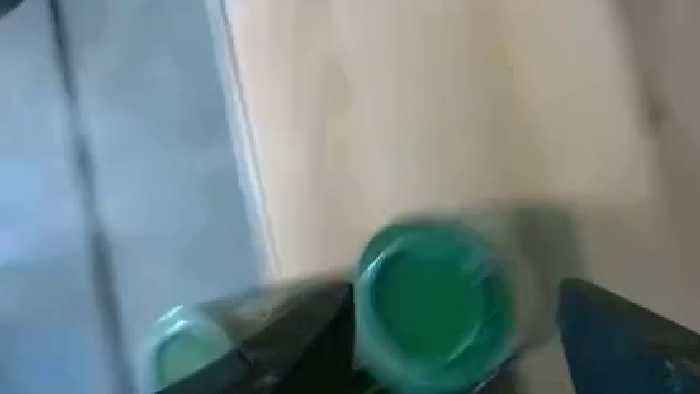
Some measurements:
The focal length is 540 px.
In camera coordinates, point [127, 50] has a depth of 179.5 cm.
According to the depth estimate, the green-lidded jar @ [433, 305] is 13.0 cm from the camera.
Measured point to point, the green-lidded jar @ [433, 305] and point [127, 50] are 188.0 cm apart.
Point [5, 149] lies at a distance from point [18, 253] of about 40.4 cm.
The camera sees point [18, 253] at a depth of 215.5 cm.
